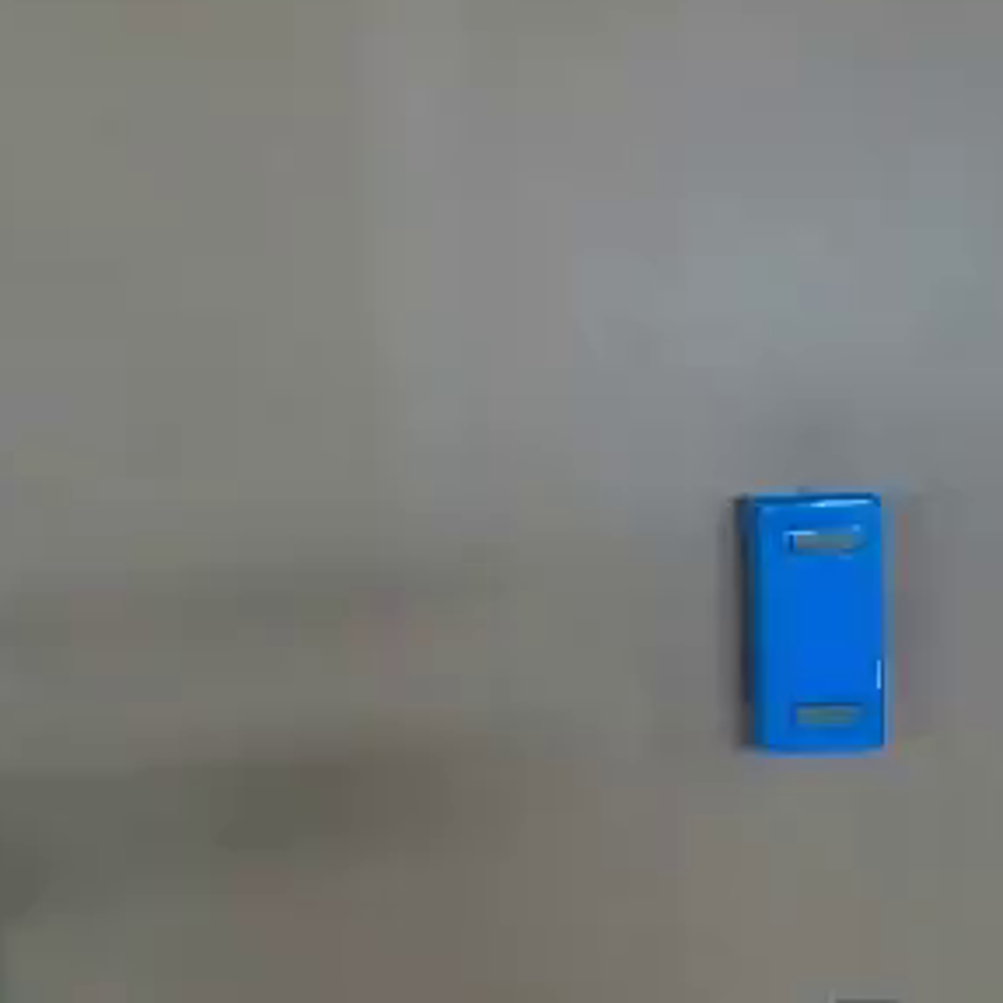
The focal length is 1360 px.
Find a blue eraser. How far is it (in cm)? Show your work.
Position in the image: (816, 550)
Edges: (816, 494), (816, 753)
Span in the image = 753 − 494 = 259 px
Actual span ≈ 10.8 cm
Depth = focal length × actual span ÷ span in the image = 1360 × 10.8 ÷ 259 = 56.7 cm
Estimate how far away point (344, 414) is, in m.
0.581
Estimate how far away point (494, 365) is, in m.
0.578
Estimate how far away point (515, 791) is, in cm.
59.7
